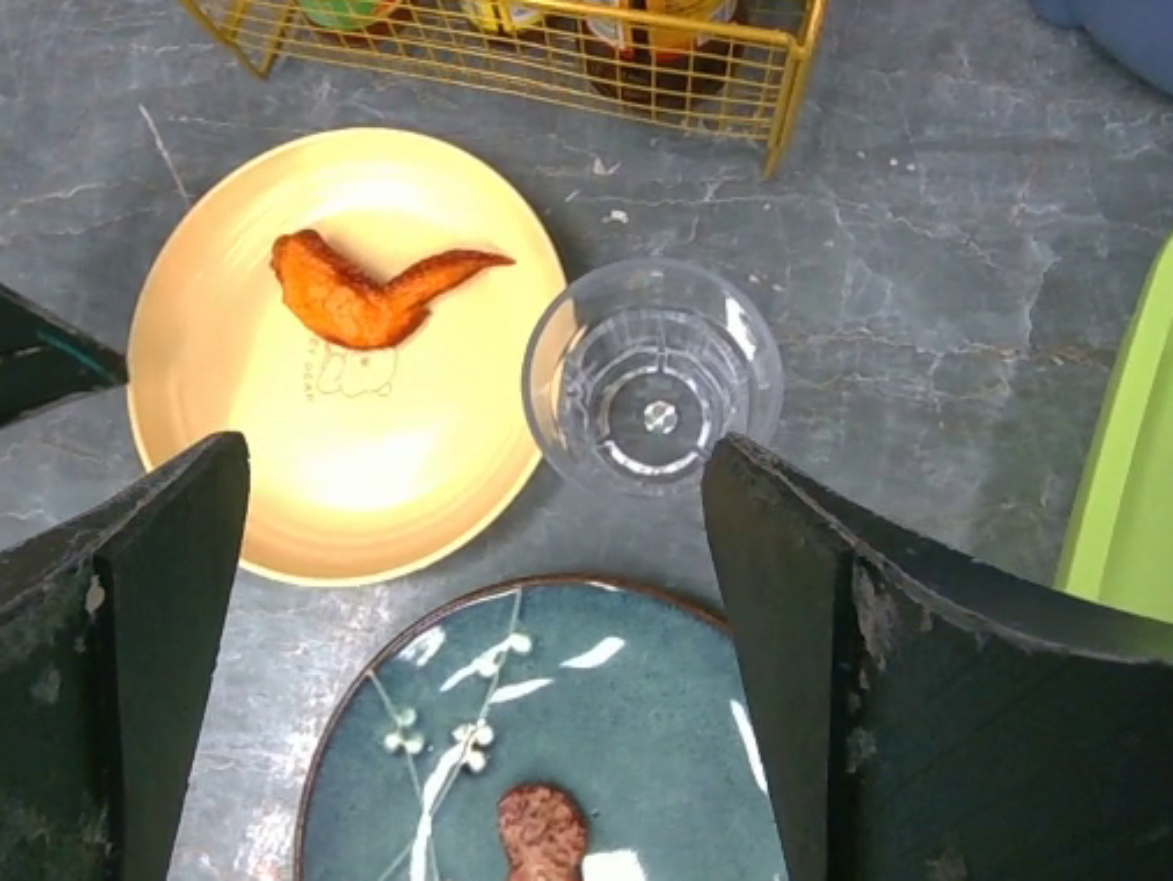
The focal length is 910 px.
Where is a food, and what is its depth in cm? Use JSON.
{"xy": [543, 826], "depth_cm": 33.6}
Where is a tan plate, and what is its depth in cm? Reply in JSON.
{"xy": [388, 455], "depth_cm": 39.3}
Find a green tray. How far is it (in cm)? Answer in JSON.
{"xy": [1150, 520], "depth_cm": 32.6}
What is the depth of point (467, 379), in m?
0.394
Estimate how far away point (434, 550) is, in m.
0.356
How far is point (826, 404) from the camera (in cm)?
36.6
